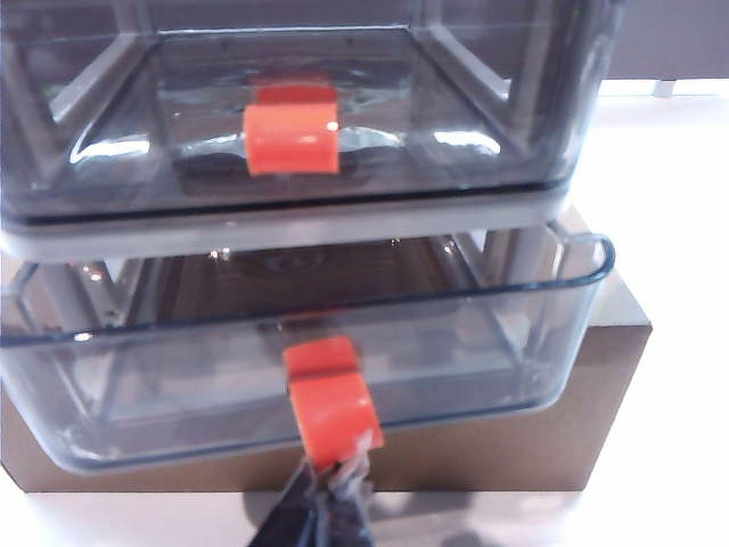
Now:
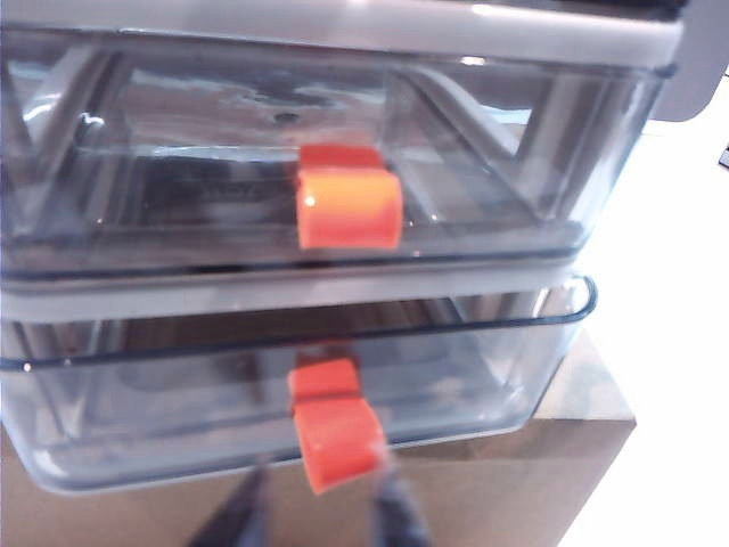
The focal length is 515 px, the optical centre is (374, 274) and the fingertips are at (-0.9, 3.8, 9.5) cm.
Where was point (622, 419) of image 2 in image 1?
[639, 325]
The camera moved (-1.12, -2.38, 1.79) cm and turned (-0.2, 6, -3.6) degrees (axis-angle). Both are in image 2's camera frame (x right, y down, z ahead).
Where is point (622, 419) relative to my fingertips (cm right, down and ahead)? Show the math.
In image 1: (639, 325)
Lens distortion: small
Without the rotation = (639, 325) rotated by (0.2, -6, 3.6) degrees = (571, 335)
Disparity in y = 335 - 419 = -84 px
Pixels from centre = 335 - 274 = 61 px
Depth = (focal length * move down - pixels from centre * move ahead) / disparity = (515 * (-2.38) - 61 * 1.79) / (-84) = (-1225.7 - 109.19) / (-84) = -1334.89 / (-84) = 15.9 cm
Right of the camera = (x - centre x) * depth / focal length = (622 - 374) * 15.9 / 515 = 7.7 cm
Down from the camera = (y - centre y) * depth / focal length = (419 - 274) * 15.9 / 515 = 4.5 cm
Offset = (right, down, depth) - fingertips = (7.7, 4.5, 15.9) - (-0.9, 3.8, 9.5) = (8.6, 0.7, 6.4) cm
Is that point where the fingertips would close? no
